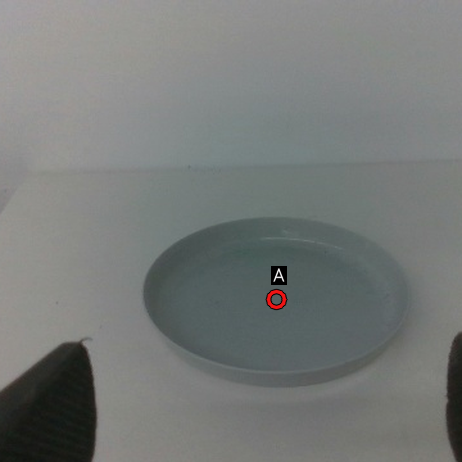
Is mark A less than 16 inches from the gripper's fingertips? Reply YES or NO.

YES.

